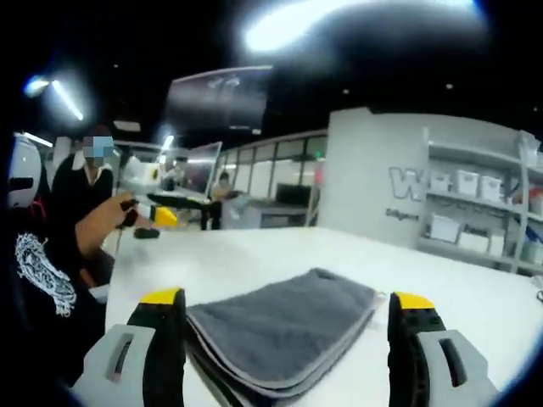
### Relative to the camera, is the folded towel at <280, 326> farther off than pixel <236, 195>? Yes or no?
no

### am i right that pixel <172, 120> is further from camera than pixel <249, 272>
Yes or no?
yes

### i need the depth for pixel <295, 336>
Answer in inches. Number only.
7.0

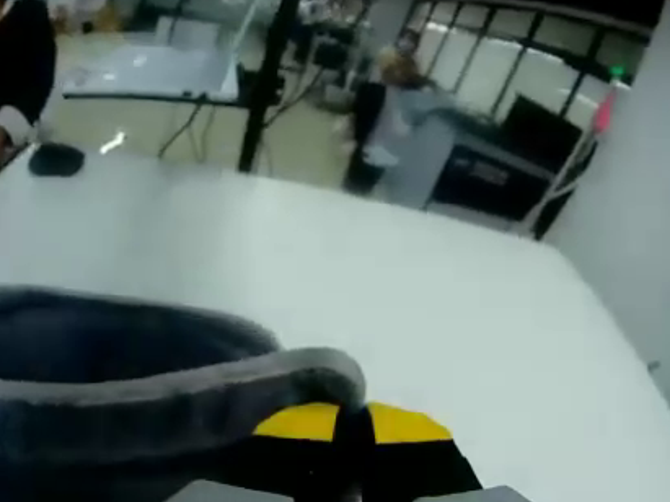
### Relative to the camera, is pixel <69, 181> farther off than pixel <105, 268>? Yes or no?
yes

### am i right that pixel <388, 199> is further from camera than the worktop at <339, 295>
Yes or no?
yes

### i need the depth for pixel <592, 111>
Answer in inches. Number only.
97.2

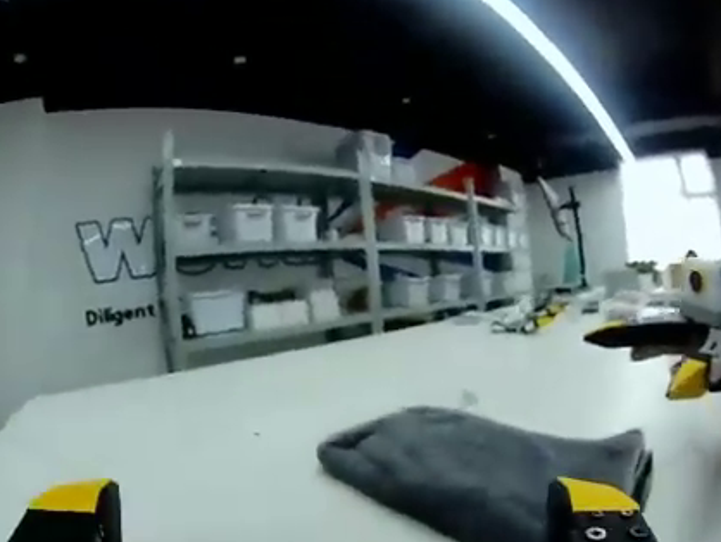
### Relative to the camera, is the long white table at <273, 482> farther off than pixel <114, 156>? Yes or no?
no

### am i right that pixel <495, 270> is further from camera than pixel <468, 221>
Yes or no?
yes

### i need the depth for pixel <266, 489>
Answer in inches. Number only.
12.7

